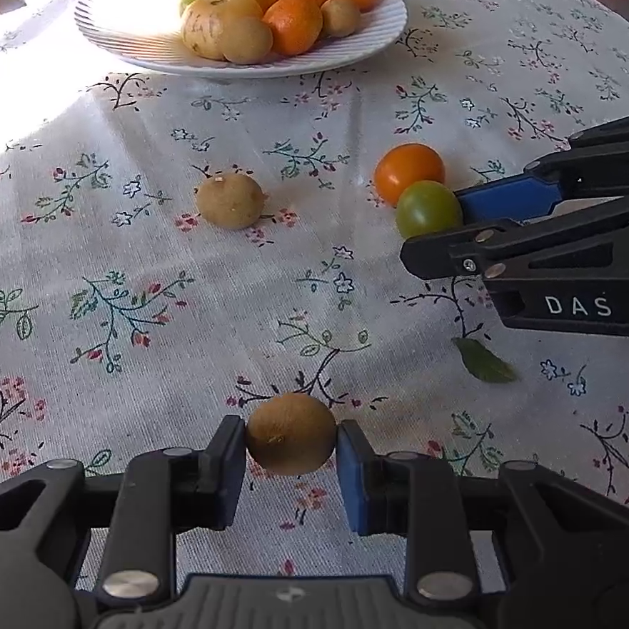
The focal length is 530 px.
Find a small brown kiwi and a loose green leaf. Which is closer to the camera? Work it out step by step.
Small brown kiwi: at (290, 435), depth ≈ 14.0 cm
Loose green leaf: at (485, 360), depth ≈ 20.1 cm
Compare the depths: 14.0 < 20.1
Closer to the camera: small brown kiwi
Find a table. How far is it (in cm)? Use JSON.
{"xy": [33, 262], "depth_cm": 20.8}
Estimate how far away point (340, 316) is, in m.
0.208
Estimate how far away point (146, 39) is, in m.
0.288
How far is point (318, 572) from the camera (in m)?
0.151
